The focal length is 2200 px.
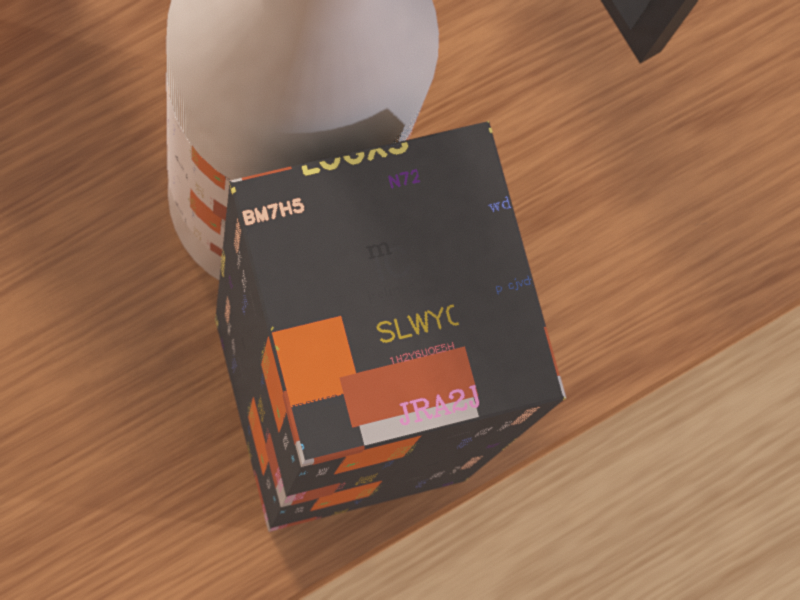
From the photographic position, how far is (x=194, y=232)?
74.4cm

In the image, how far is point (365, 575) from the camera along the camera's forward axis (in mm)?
1626

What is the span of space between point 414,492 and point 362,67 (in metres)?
0.231

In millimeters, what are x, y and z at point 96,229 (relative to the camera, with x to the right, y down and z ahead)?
(-108, -25, 786)

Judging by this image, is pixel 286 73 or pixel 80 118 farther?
pixel 80 118

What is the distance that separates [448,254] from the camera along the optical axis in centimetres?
58.3

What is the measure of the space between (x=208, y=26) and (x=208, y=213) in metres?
0.123

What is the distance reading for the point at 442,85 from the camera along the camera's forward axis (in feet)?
2.654

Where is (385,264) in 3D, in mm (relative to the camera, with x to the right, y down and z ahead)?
(-4, -9, 581)

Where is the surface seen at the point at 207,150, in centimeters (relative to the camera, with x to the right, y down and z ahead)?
(-5.5, -4.3, 62.8)

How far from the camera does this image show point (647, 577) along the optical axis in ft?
5.405

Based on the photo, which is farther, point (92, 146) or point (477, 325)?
point (92, 146)

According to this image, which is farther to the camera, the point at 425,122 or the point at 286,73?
the point at 425,122

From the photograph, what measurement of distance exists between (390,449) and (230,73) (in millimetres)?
109

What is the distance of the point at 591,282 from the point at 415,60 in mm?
219

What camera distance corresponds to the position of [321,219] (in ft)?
1.908

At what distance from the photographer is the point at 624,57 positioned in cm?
81.8

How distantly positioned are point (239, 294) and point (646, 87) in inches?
9.28

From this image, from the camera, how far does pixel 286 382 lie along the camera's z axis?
572mm

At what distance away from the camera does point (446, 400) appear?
22.67 inches

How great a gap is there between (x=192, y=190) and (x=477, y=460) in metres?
0.125
